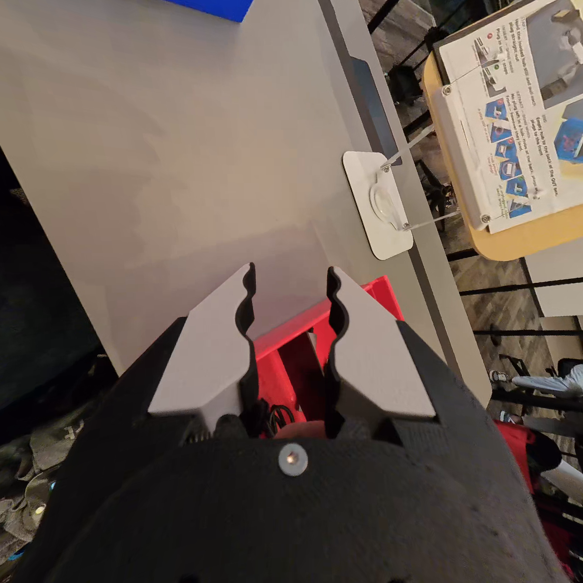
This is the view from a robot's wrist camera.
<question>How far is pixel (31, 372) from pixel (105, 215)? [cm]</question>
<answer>18.3 centimeters.</answer>
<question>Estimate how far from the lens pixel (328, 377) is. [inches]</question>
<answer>3.1 inches.</answer>
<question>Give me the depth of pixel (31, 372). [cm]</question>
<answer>25.6 centimeters.</answer>
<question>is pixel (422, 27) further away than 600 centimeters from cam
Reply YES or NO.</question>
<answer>NO.</answer>
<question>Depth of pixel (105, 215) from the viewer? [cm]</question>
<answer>24.2 centimeters.</answer>
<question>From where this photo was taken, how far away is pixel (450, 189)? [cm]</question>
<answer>189.1 centimeters.</answer>
